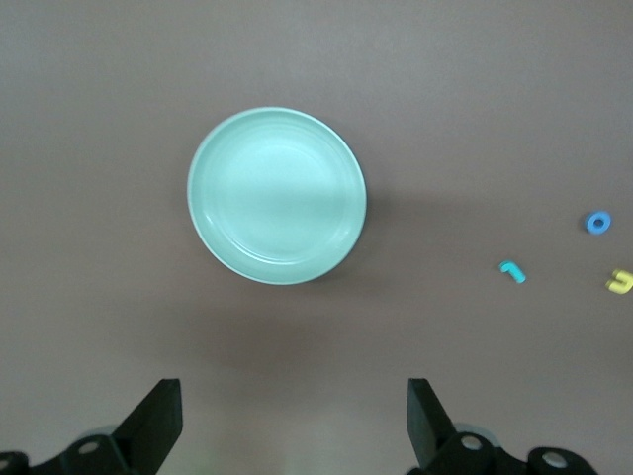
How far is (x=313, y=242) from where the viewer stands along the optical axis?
45.3 centimetres

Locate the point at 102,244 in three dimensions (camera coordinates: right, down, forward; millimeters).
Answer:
(-273, 4, 479)

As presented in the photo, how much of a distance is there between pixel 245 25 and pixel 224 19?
0.076 ft

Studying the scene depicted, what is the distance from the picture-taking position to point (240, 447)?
22.24 inches

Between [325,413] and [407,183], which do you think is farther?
[325,413]

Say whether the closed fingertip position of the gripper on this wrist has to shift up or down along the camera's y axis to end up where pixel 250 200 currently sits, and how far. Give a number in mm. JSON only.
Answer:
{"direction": "up", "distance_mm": 110}

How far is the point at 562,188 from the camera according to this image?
425 mm

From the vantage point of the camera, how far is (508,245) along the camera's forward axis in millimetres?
448

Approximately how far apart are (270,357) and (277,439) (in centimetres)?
14.0

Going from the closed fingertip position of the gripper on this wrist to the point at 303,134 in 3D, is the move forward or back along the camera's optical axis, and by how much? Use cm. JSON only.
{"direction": "forward", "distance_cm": 25.3}

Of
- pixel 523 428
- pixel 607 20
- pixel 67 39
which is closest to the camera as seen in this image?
pixel 607 20

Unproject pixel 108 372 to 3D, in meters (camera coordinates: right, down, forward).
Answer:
(-0.299, 0.185, 0.537)

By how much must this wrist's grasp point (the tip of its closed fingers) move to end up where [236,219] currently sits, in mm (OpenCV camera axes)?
(-87, -89, 288)

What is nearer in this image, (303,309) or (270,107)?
(270,107)

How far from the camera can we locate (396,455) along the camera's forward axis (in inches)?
21.74

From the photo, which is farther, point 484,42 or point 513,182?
point 513,182

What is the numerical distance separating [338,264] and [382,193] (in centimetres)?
10.0

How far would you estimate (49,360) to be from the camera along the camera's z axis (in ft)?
1.763

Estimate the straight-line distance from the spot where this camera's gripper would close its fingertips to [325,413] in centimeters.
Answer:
41.3

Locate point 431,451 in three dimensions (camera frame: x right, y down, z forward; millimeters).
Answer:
(34, 64, 117)

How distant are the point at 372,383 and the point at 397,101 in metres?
0.358

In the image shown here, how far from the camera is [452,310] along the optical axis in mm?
477

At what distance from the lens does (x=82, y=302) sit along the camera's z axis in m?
0.506

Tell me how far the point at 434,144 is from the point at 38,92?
447mm

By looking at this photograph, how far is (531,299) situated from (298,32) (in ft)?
1.341

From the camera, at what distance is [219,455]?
1.878ft

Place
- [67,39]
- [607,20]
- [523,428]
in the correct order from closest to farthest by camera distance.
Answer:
[607,20] → [67,39] → [523,428]
